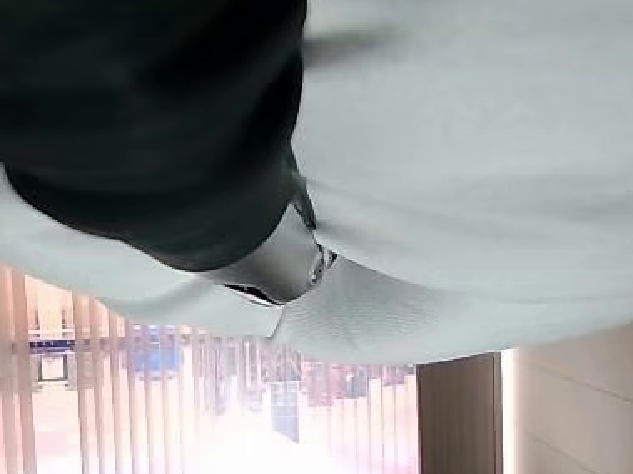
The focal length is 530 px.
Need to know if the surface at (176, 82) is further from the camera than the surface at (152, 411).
no
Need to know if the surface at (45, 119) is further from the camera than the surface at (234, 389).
no
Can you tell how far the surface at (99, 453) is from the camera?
160 cm
